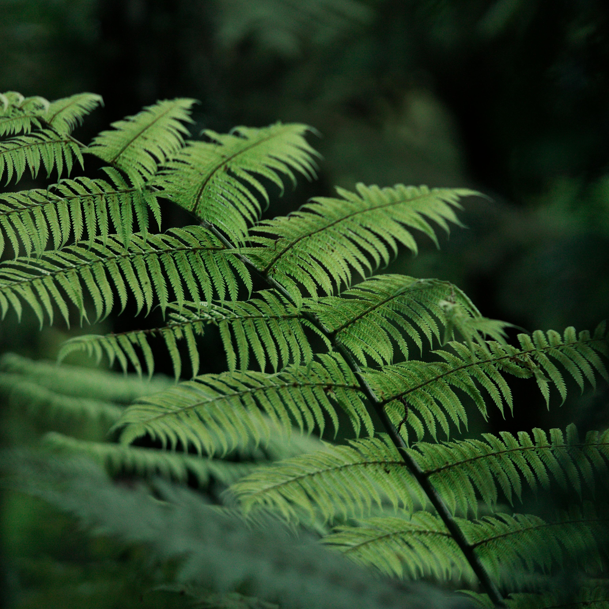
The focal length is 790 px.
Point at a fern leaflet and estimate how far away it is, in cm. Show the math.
Location: (347, 233)
Opposite edges: (255, 262), (473, 193)
Size in the image = sqrt((473 - 255)^2 + (262 - 193)^2) = 229 px
Physical size ≈ 26.0 cm
Distance from the camera = focal length * physical size / size in the image = 790 * 26.0 / 229 = 89.7 cm
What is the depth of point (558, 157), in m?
0.579
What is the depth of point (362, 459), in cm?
86.4
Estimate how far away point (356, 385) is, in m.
0.887
